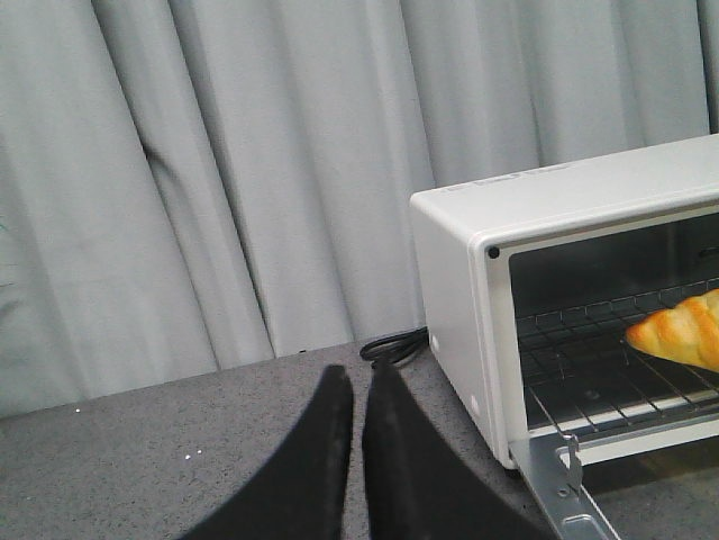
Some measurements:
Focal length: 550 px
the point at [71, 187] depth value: 641 mm
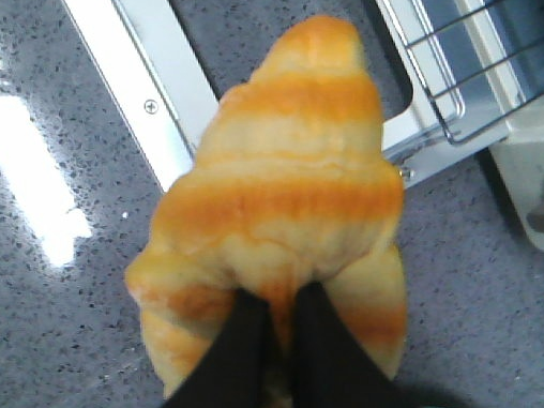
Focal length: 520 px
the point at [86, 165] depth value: 252 mm
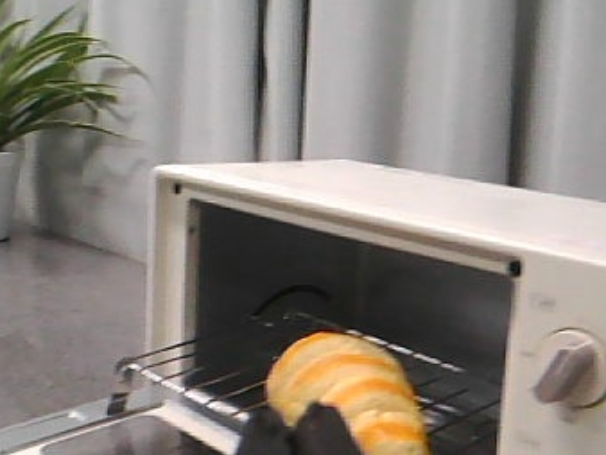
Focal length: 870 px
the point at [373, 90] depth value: 928 mm
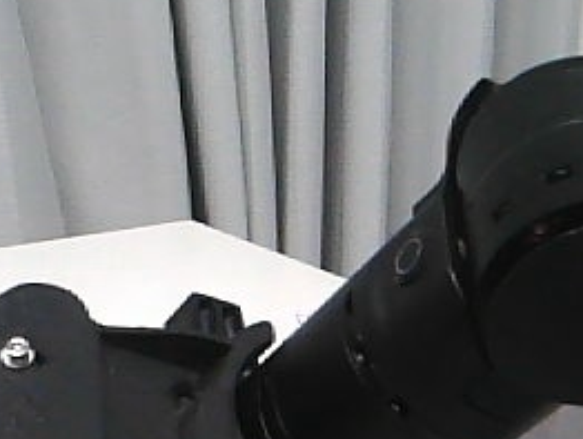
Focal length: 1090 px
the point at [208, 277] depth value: 503 mm
